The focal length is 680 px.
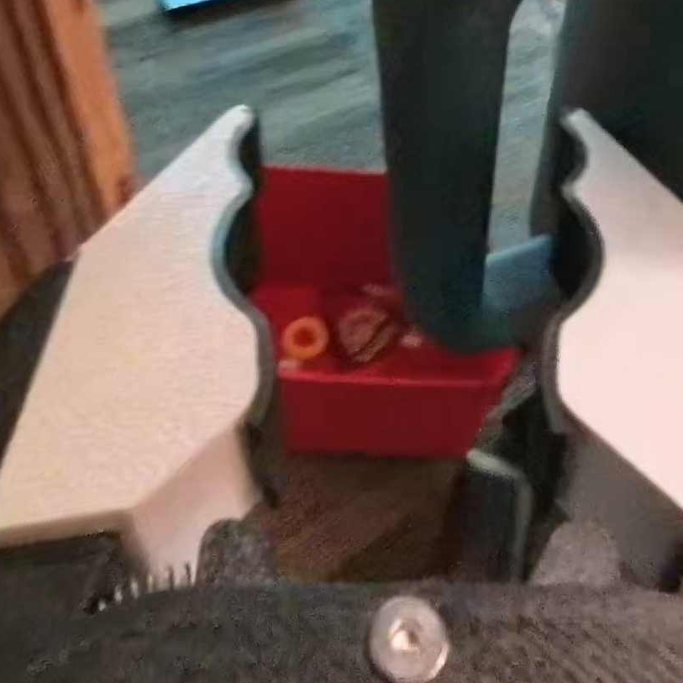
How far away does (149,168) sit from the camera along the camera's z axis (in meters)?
1.242

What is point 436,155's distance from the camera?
10.3 centimetres

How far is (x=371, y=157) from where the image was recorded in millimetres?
1288

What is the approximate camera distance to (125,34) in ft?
4.697

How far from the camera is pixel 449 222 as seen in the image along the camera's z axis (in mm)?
114

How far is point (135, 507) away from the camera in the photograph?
7.0 cm

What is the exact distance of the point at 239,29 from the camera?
146.1 centimetres

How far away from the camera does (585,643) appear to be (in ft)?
0.181
